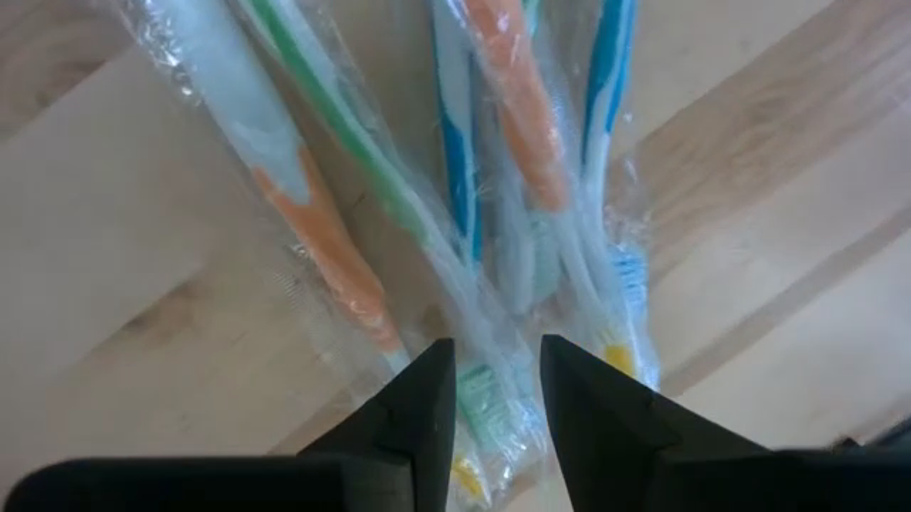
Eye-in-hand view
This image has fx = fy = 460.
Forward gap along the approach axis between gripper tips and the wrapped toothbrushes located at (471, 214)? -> 0.013 m.
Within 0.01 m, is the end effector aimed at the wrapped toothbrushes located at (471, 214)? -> No.
